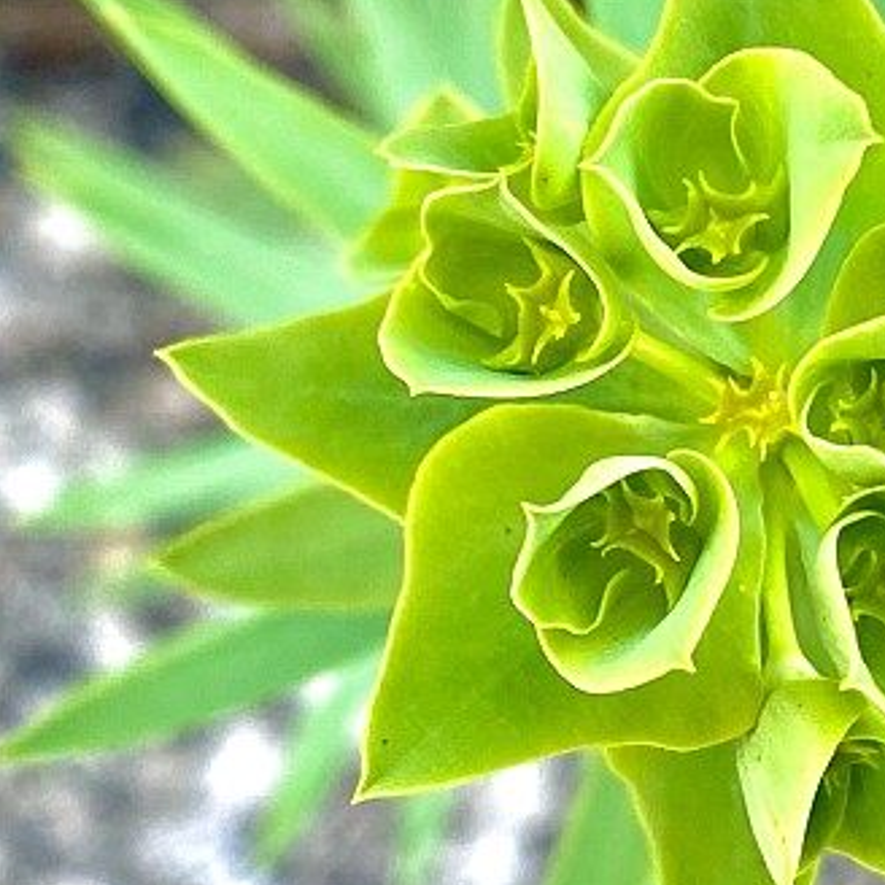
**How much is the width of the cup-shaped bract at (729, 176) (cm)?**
1.3 cm

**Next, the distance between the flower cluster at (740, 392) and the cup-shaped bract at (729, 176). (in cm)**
1.0 cm

